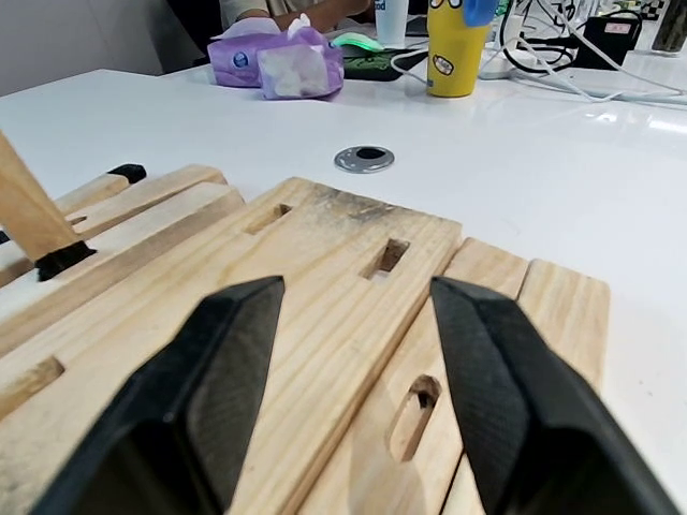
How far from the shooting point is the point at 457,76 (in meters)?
0.440

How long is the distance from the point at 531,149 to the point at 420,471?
321 millimetres

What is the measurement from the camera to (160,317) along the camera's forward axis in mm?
150

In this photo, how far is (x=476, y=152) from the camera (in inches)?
12.55

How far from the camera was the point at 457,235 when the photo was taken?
189 millimetres

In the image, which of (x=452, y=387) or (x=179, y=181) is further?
(x=179, y=181)

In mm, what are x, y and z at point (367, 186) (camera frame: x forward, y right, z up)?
(280, 18, 76)

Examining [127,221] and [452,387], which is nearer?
[452,387]

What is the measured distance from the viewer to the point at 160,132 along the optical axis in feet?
1.307

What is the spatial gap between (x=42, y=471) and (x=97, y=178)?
0.857ft

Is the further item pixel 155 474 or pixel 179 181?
pixel 179 181

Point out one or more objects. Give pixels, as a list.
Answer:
- legs (538, 312)

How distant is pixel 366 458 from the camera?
108 millimetres

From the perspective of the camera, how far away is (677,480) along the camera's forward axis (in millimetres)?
110

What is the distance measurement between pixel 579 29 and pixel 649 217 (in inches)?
19.50

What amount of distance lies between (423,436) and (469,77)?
0.485 metres

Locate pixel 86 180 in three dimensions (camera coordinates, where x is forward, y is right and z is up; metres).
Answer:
(0.310, -0.248, 0.089)

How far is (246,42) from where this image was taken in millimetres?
508
